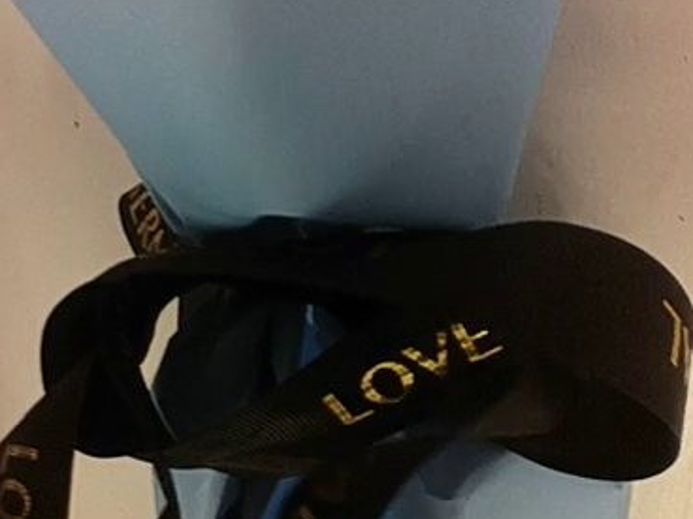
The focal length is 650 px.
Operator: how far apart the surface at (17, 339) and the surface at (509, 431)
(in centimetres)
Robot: about 33.3 centimetres
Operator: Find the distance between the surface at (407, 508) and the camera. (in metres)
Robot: about 0.121 metres
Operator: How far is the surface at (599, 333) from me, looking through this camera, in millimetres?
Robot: about 89 millimetres
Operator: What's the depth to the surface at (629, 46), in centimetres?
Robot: about 14.0 centimetres
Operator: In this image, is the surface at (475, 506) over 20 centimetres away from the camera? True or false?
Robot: false
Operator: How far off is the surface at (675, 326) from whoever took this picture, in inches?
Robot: about 3.7 inches
